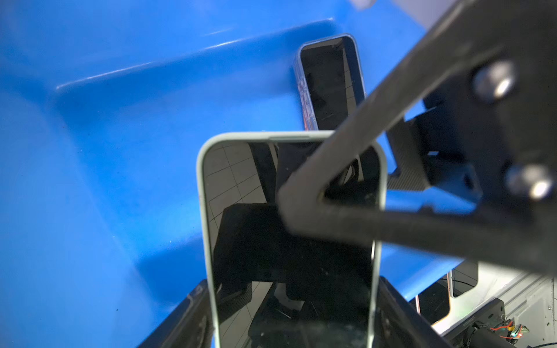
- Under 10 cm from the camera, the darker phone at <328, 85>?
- No
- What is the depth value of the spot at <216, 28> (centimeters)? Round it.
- ~21 cm
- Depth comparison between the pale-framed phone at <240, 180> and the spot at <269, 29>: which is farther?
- The spot at <269, 29>
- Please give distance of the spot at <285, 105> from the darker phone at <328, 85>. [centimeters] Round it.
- ~5 cm
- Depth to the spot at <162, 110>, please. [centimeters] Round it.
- ~21 cm
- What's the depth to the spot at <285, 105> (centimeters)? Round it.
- ~24 cm
